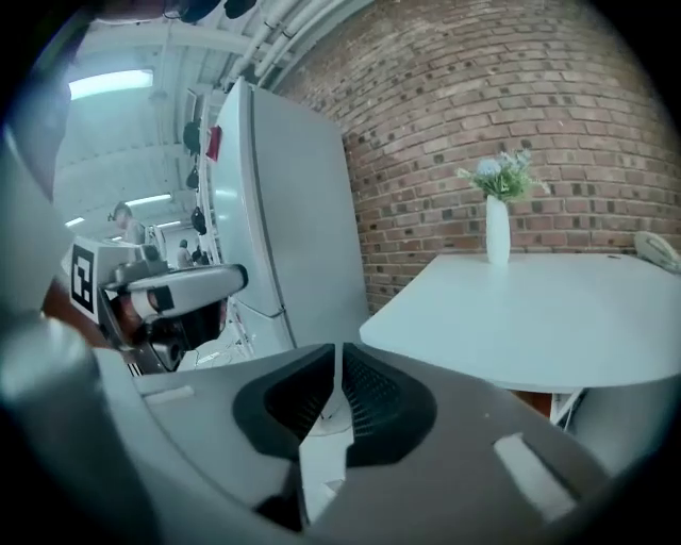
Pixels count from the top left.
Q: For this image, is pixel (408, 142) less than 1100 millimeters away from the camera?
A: yes
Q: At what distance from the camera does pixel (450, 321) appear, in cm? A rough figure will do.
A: 22
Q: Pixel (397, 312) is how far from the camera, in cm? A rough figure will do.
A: 29
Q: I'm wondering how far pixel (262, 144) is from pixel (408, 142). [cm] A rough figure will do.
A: 62
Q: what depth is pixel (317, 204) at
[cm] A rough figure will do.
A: 62
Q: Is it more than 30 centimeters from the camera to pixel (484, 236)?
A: yes
